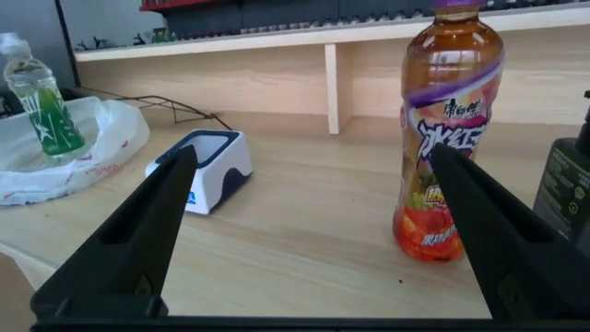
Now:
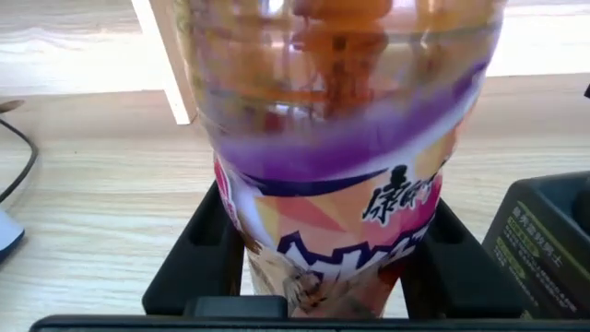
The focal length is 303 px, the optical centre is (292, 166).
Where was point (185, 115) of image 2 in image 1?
[337, 128]
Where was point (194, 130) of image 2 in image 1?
[339, 138]
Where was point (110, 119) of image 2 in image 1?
[282, 127]
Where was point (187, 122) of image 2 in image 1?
[337, 132]
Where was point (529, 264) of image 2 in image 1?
[558, 178]
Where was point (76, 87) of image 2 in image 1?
[258, 107]
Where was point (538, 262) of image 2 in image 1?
[561, 175]
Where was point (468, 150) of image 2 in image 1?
hidden
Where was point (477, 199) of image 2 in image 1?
hidden
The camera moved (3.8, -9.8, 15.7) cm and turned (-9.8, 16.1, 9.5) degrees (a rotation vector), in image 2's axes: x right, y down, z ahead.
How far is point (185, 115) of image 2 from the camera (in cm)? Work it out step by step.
In image 1: (337, 128)
Lens distortion: small
With the camera's turn undone = (337, 128) rotated by (9.8, -16.1, -9.5) degrees = (240, 73)
Disparity in x = 240 - 185 = 55 px
Pixels from centre = 240 - 292 = -52 px
Depth = (focal length · move right - pixels from centre · move ahead) / disparity = (303 · 3.8 - (-52) · 15.7) / 55 = (1151.4 - (-816.4)) / 55 = 1967.8 / 55 = 35.8 cm
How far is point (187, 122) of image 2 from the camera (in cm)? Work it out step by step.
In image 1: (337, 132)
Lens distortion: small
With the camera's turn undone = (337, 132) rotated by (9.8, -16.1, -9.5) degrees = (241, 78)
Disparity in x = 241 - 187 = 54 px
Pixels from centre = 241 - 292 = -51 px
Depth = (focal length · move right - pixels from centre · move ahead) / disparity = (303 · 3.8 - (-51) · 15.7) / 54 = (1151.4 - (-800.7)) / 54 = 1952.1 / 54 = 36.1 cm
